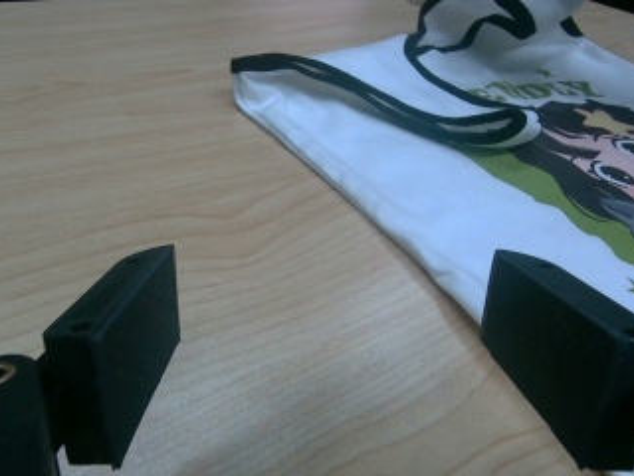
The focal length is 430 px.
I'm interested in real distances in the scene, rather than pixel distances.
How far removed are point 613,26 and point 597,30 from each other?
31mm

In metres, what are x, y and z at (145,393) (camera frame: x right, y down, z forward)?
(-0.032, 0.029, 0.079)

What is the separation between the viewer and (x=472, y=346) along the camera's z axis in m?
0.151

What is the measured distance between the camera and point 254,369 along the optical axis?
0.440 ft

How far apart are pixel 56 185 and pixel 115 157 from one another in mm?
32

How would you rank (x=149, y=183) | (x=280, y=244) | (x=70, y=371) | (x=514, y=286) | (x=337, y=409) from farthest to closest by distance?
(x=149, y=183) → (x=280, y=244) → (x=337, y=409) → (x=514, y=286) → (x=70, y=371)

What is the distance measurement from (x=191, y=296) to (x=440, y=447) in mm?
93

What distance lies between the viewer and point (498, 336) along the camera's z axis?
0.095 meters

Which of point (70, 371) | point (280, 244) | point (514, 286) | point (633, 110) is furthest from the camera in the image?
point (633, 110)

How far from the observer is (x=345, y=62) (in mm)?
292

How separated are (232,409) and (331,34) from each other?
350mm

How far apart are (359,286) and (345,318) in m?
0.017

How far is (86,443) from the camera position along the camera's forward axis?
0.065 m

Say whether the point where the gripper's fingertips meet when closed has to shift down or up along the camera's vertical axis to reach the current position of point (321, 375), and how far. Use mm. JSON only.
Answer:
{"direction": "down", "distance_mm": 36}

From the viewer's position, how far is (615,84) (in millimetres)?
351

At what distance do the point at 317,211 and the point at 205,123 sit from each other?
0.097m

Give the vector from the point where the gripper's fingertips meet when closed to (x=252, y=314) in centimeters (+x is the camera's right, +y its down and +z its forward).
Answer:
(-2.5, 1.9, 3.5)

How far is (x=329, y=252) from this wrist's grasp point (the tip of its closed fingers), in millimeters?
63

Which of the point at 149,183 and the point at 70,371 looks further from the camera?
the point at 149,183

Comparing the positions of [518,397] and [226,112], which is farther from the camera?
[226,112]

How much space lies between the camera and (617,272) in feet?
0.606

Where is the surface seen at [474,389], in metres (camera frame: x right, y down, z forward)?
(0.049, 0.048, 0.139)

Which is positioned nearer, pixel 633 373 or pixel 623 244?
pixel 633 373

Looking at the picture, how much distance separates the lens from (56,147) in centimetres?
21.0

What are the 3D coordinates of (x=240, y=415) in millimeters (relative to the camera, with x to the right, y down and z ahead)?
(-22, 51, 123)

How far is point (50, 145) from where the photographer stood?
0.695ft

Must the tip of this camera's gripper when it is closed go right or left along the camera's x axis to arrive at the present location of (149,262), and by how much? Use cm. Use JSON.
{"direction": "left", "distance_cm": 3.6}
